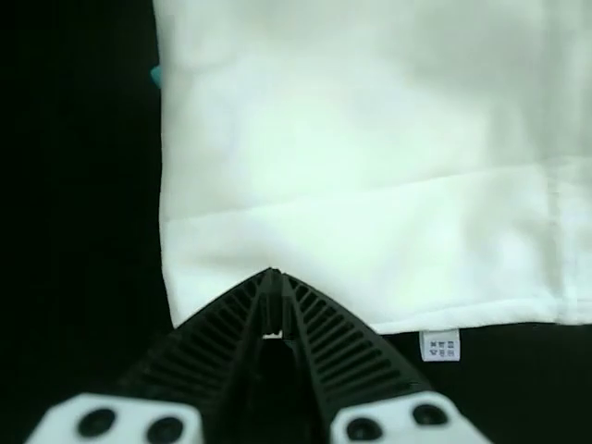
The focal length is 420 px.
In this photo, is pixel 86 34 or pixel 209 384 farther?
pixel 86 34

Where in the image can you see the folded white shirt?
(370, 166)

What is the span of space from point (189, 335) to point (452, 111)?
5.66 inches

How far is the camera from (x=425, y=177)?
180 millimetres

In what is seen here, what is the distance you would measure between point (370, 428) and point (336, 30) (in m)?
0.174

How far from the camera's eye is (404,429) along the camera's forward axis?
0.074m

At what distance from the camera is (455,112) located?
182 mm

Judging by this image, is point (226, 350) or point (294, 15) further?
point (294, 15)

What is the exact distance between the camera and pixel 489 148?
7.07 inches

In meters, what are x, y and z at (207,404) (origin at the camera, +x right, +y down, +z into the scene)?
(-0.020, 0.036, 0.082)

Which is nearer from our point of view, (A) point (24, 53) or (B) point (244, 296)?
(B) point (244, 296)

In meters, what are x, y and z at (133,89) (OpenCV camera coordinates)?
(-0.088, -0.067, 0.212)

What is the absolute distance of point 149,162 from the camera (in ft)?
0.714

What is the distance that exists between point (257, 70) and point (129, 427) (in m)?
0.159

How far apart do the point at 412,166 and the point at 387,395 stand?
11.6cm

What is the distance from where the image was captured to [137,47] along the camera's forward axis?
20.9 centimetres

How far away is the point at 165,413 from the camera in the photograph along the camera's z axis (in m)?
0.075

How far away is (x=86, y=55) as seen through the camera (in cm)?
20.9
